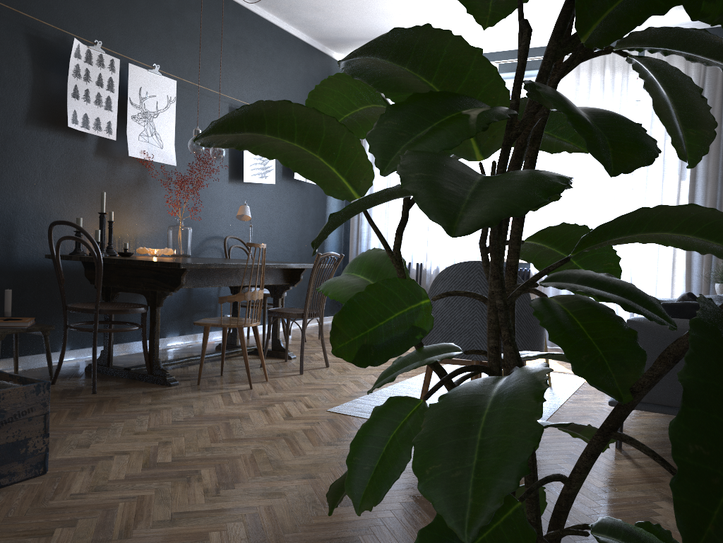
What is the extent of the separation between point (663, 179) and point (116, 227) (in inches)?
180

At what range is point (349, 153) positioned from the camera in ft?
2.52

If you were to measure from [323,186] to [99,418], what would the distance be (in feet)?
8.18

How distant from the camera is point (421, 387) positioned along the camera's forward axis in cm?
391

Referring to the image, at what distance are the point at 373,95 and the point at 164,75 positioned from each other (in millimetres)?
4281

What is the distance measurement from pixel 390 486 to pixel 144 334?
10.9 ft

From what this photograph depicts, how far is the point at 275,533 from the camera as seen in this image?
1812 mm

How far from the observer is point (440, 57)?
699 millimetres

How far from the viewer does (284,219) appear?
20.6ft

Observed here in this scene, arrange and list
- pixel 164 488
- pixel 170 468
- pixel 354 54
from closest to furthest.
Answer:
pixel 354 54 → pixel 164 488 → pixel 170 468

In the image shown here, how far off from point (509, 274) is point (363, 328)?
187 millimetres

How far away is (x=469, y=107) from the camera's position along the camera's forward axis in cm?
64

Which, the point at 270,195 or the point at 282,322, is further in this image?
the point at 270,195

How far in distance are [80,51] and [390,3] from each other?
268 centimetres

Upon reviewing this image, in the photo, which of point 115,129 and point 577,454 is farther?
point 115,129

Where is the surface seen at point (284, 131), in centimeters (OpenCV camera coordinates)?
(-9, -18, 74)

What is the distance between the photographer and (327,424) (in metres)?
2.98

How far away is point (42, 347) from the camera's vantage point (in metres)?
4.03

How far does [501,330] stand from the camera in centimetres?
67

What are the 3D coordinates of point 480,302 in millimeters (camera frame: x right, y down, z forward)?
(537, 97, 2825)

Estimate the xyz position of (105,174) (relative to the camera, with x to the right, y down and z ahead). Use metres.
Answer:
(-1.79, -0.74, 4.37)

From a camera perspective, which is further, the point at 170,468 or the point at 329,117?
the point at 170,468

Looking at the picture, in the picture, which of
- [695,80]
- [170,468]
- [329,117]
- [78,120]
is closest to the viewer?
[329,117]
